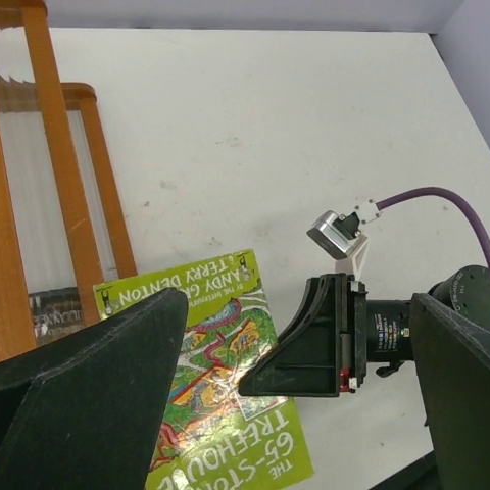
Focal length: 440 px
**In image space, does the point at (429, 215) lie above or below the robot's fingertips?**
Above

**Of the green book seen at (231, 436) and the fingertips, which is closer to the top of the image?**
The fingertips

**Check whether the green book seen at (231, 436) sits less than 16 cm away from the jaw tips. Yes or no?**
No

